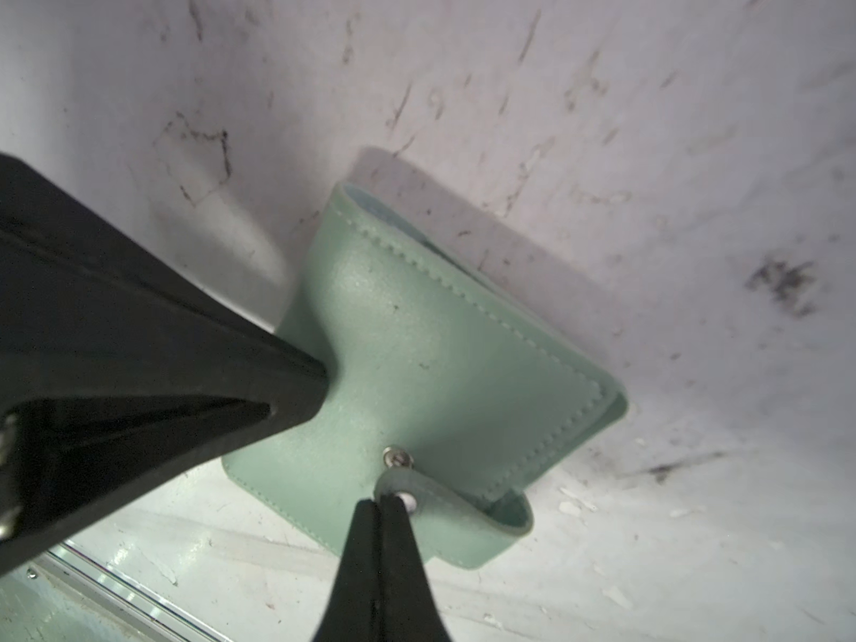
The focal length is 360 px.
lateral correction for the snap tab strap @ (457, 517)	right
